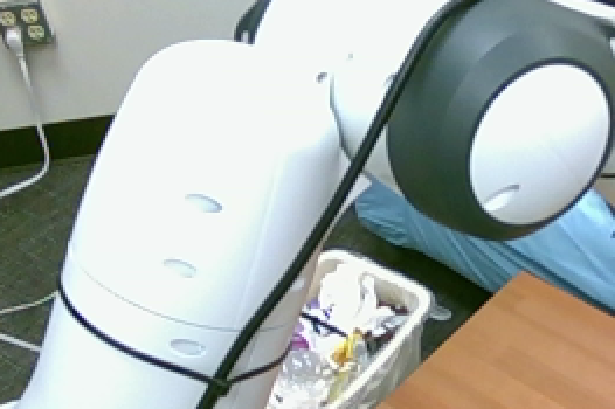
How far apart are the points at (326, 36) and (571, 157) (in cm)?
12.7
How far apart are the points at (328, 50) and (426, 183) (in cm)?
8.9
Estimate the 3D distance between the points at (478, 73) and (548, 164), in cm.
4.9
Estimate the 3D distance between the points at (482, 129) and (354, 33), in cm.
8.3
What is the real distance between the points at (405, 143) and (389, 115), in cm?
1.5
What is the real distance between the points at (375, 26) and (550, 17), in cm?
7.5
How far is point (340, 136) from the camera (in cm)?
43.3
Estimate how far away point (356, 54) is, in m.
0.40
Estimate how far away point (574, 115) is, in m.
0.38
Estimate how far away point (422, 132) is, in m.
0.37
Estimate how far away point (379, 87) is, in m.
0.39
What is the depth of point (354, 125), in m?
0.41
